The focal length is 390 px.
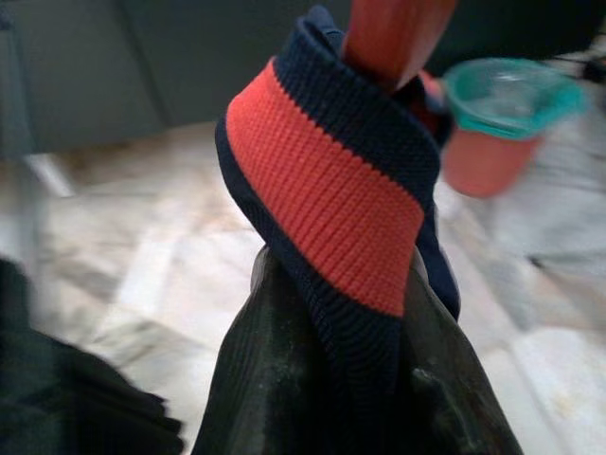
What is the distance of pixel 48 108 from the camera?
84.8cm

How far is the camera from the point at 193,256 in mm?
957

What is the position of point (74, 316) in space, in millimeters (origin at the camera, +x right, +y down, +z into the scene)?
(-539, 208, 878)

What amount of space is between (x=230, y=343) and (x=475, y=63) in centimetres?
103.1

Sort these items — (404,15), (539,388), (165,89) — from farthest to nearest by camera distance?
(165,89) > (539,388) > (404,15)

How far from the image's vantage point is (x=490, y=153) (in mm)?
859

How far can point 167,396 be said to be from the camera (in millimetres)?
759

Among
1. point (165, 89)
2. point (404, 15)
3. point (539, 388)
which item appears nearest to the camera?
point (404, 15)

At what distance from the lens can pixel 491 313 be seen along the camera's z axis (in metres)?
0.807

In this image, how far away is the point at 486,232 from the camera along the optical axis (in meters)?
0.922

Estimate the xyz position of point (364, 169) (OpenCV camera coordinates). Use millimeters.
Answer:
(8, -8, 55)

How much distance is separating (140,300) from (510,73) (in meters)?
0.949

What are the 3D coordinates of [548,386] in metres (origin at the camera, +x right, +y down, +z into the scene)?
(0.456, 0.302, 0.716)

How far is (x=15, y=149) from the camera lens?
90.2 centimetres

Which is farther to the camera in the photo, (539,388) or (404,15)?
(539,388)

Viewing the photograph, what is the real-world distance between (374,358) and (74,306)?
3.349 feet

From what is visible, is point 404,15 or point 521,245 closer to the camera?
point 404,15

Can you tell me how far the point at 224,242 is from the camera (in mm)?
976

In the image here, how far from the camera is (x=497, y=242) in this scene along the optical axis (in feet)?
2.962

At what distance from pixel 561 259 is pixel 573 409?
0.327 meters

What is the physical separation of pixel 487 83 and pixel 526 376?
0.637 m

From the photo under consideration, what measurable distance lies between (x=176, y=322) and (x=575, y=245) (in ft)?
3.056

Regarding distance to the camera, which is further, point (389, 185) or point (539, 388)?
point (539, 388)
